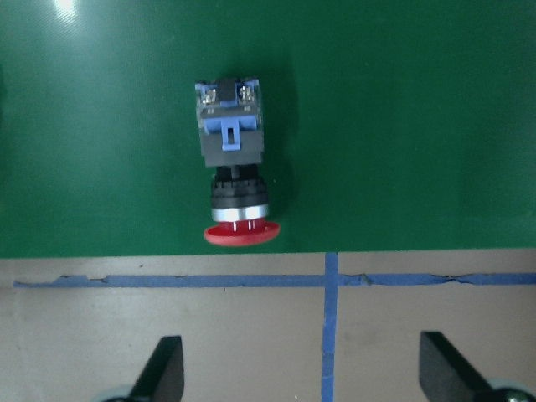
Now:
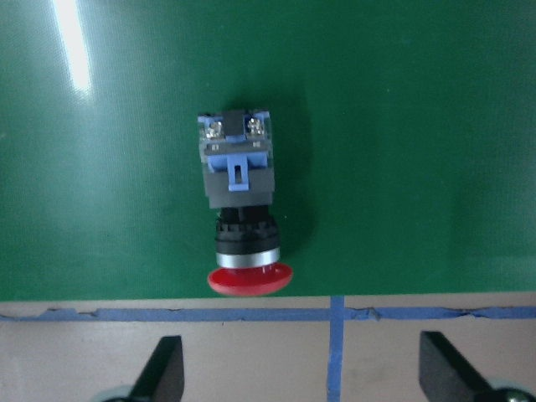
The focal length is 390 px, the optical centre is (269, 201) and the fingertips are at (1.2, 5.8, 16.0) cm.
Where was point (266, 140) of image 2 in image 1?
[256, 105]
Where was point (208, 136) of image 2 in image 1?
[204, 102]
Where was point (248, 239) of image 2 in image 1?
[239, 195]
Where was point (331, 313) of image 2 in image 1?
[325, 279]
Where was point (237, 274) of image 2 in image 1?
[229, 226]
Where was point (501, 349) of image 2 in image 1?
[484, 314]
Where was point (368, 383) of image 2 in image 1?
[361, 346]
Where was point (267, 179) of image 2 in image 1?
[257, 140]
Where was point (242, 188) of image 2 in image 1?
[234, 147]
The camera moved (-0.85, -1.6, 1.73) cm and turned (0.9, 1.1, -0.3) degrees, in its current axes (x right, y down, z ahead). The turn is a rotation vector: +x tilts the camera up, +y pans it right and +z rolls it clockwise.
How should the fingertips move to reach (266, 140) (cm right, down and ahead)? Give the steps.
In image 1: (256, 105)
Lens distortion: small
Without the rotation = (256, 105) rotated by (-0.9, -1.1, 0.3) degrees = (249, 111)
Disparity in y = 111 - 140 = -29 px
Pixels from centre = 111 - 201 = -90 px
Depth = (focal length · move down - pixels from centre · move ahead) / disparity = (390 · (-1.6) - (-90) · 1.73) / (-29) = (-624 - (-155.7)) / (-29) = -468.3 / (-29) = 16.1 cm
Right of the camera = (x - centre x) · depth / focal length = (266 - 269) · 16.1 / 390 = -0.1 cm
Down from the camera = (y - centre y) · depth / focal length = (140 - 201) · 16.1 / 390 = -2.5 cm
From the fingertips = (right, down, depth) - fingertips = (-0.1, -2.5, 16.1) - (1.2, 5.8, 16.0) = (-1.3, -8.3, 0.1) cm
Between the fingers? no
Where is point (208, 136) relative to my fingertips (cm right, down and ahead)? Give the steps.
In image 1: (204, 102)
Lens distortion: small
Without the rotation = (204, 102) rotated by (-0.9, -1.1, 0.3) degrees = (197, 108)
Disparity in y = 108 - 136 = -28 px
Pixels from centre = 108 - 201 = -93 px
Depth = (focal length · move down - pixels from centre · move ahead) / disparity = (390 · (-1.6) - (-93) · 1.73) / (-28) = (-624 - (-160.89)) / (-28) = -463.11 / (-28) = 16.5 cm
Right of the camera = (x - centre x) · depth / focal length = (208 - 269) · 16.5 / 390 = -2.6 cm
Down from the camera = (y - centre y) · depth / focal length = (136 - 201) · 16.5 / 390 = -2.8 cm
From the fingertips = (right, down, depth) - fingertips = (-2.6, -2.8, 16.5) - (1.2, 5.8, 16.0) = (-3.8, -8.6, 0.5) cm
Between the fingers? no
